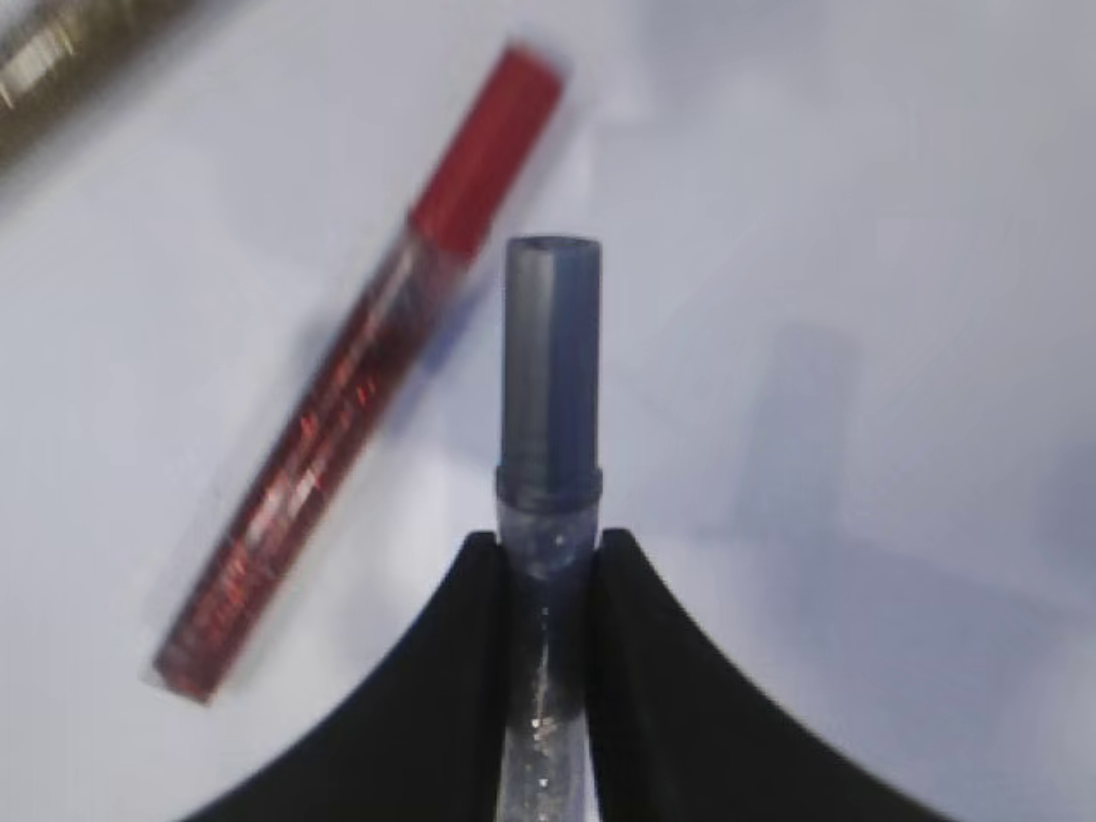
1. Ignore everything else; how wide is the red glue at pixel <343, 456>? Roughly is fine.
16 millimeters.
2. length the red glue at pixel <343, 456> please
(a) 247 millimeters (b) 146 millimeters
b
3. Camera-to-red glue at pixel <343, 456> range?
(a) 102 millimeters (b) 165 millimeters (c) 267 millimeters (d) 432 millimeters
b
4. From where this photo was taken, how far away is the silver glitter glue tube?
(a) 97 millimeters (b) 26 millimeters (c) 50 millimeters
a
